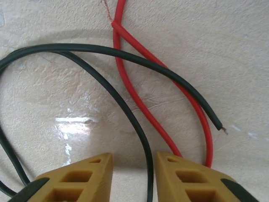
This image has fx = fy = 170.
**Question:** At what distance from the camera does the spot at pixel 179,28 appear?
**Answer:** about 7.3 cm

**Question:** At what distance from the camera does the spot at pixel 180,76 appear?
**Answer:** about 7.9 cm

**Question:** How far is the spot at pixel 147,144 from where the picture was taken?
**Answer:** about 8.8 cm

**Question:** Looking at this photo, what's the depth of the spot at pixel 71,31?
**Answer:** about 7.8 cm

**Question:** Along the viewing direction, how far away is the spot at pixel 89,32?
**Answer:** about 7.7 cm

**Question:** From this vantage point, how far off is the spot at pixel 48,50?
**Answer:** about 7.9 cm

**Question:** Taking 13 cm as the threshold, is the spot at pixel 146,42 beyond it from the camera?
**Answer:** no

